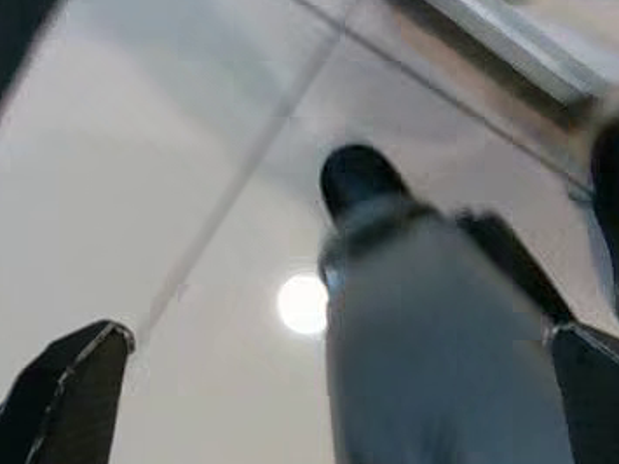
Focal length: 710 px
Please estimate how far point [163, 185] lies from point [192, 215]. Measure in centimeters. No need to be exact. Approximately 4 cm.
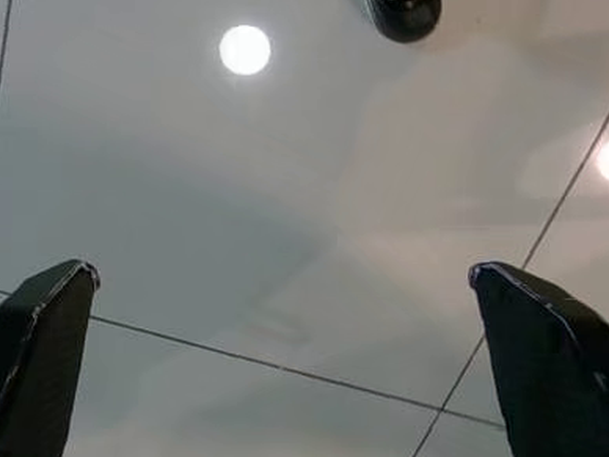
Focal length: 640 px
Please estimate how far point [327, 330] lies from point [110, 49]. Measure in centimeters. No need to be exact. Approximately 42 cm.
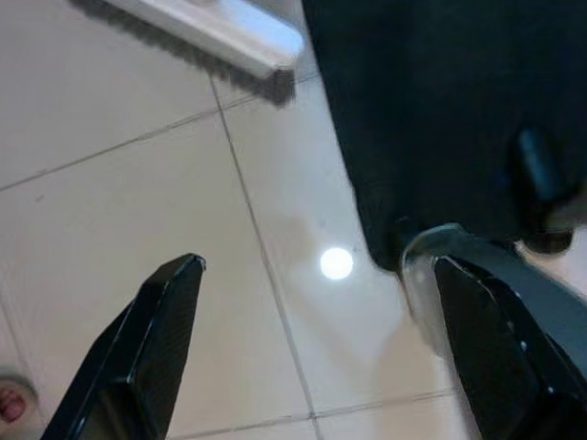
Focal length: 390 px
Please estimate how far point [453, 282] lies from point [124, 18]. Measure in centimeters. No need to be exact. Approximately 70 cm.
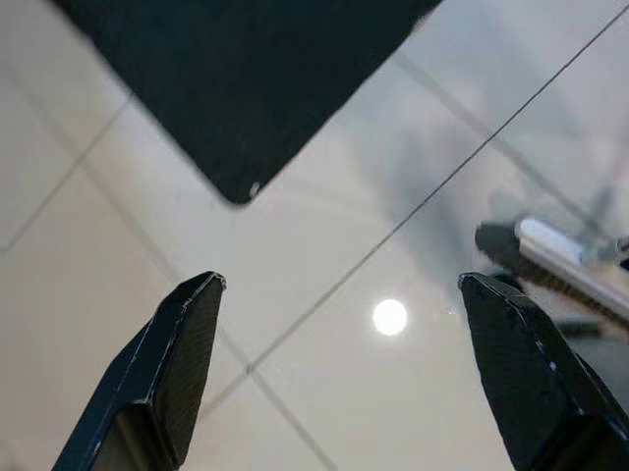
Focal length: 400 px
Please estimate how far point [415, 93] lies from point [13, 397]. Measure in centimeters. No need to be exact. Approximately 102 cm.
